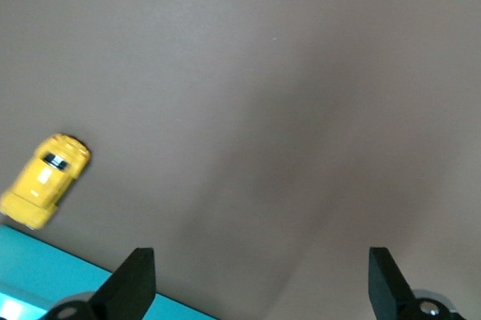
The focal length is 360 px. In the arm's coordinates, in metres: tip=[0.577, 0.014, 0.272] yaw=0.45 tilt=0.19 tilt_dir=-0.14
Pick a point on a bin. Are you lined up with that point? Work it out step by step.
Bin: pixel (39, 282)
Going straight down, the gripper lands at: (240, 126)
Offset right in the picture ≈ -0.204 m
Offset up in the picture ≈ -0.127 m
Picture right, in the arm's axes = (cos(yaw), sin(yaw)) = (cos(0.45), sin(0.45)) = (0.900, 0.435)
Picture up, in the arm's axes = (-sin(yaw), cos(yaw)) = (-0.435, 0.900)
Move = offset right · picture right + offset up · picture up = -0.204 · (0.900, 0.435) + (-0.127) · (-0.435, 0.900) = (-0.128, -0.203) m
Goal = tip + move = (0.577, 0.014) + (-0.128, -0.203) = (0.449, -0.189) m
Distance to move = √((-0.128)² + (-0.203)²) = 0.240 m
Lined up (within 0.02 m)? 0.240 ≥ 0.02, so no
